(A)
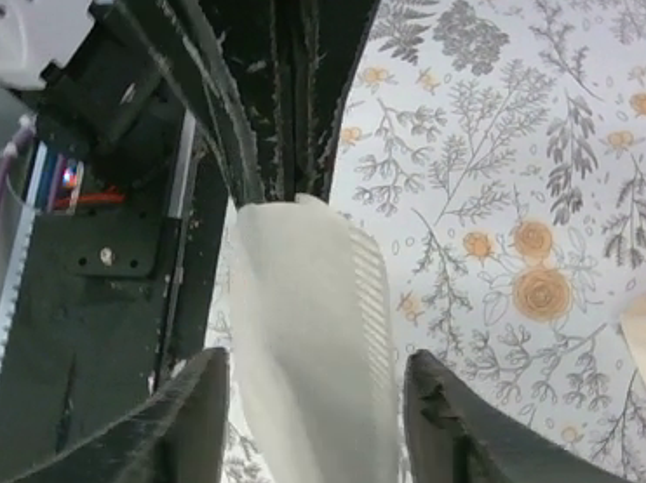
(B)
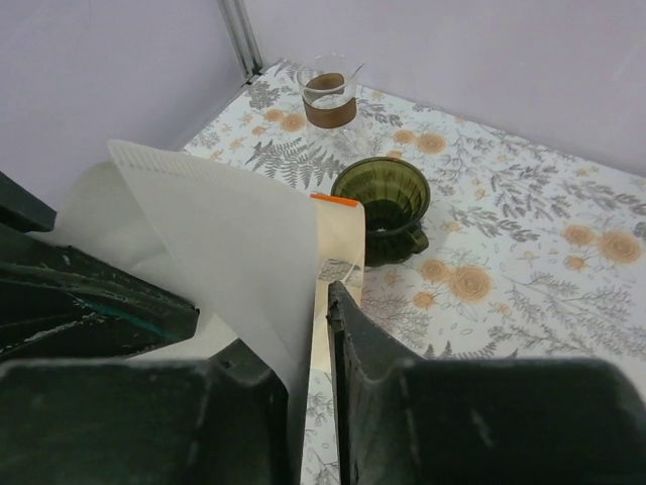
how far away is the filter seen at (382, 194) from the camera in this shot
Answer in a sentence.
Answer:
The filter seen at (382, 194) lies at roughly 47.3 centimetres from the camera.
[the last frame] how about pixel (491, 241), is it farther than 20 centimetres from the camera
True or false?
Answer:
True.
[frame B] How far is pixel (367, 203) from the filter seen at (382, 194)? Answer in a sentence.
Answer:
The Euclidean distance from pixel (367, 203) to the filter seen at (382, 194) measures 2.1 centimetres.
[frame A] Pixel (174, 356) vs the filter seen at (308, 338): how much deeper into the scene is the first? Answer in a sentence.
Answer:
The depth of pixel (174, 356) exceeds that of the filter seen at (308, 338) by 35.0 centimetres.
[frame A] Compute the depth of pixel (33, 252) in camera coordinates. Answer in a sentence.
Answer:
Along the camera's viewing axis, pixel (33, 252) is 51.6 centimetres out.
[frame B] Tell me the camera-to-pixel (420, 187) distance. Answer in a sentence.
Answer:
Along the camera's viewing axis, pixel (420, 187) is 42.9 centimetres out.
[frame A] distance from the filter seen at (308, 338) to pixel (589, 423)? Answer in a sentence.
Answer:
Measured point to point, the filter seen at (308, 338) and pixel (589, 423) are 36.1 centimetres apart.
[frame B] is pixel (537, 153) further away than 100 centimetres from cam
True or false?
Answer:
False.
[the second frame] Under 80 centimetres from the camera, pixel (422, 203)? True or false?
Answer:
True.
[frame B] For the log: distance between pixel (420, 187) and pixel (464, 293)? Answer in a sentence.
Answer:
Pixel (420, 187) and pixel (464, 293) are 12.7 centimetres apart.
